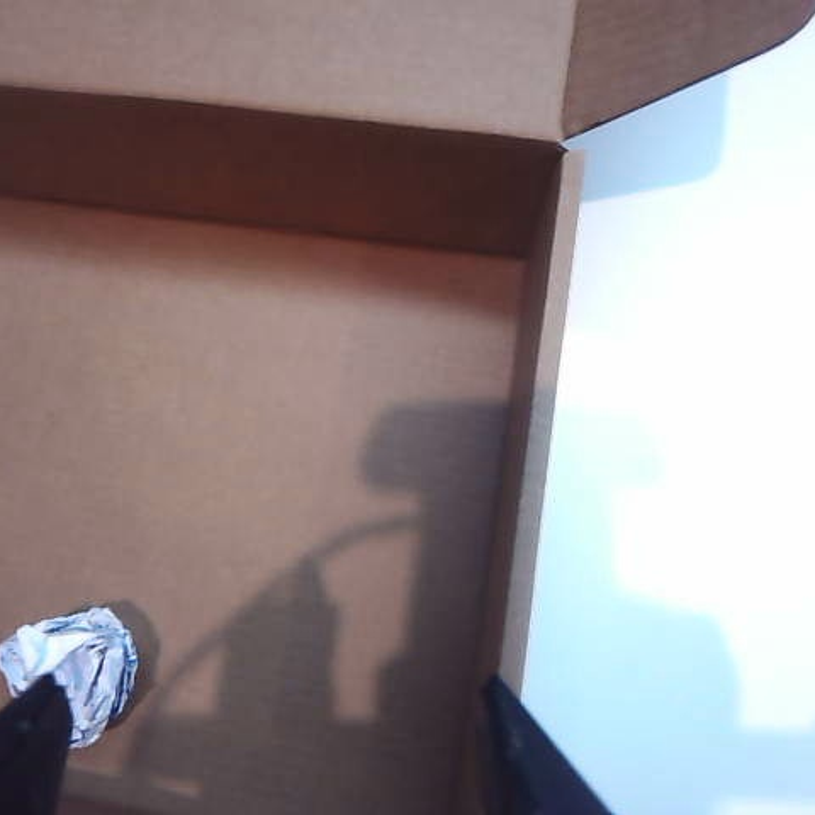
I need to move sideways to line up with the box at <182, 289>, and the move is 49mm to the left.
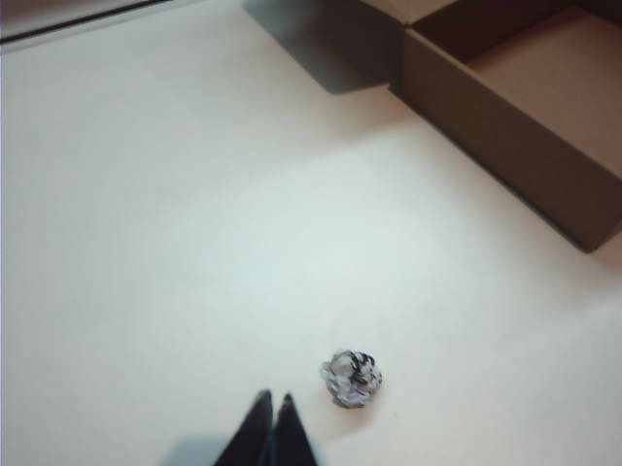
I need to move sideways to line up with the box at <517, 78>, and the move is 169mm to the right.
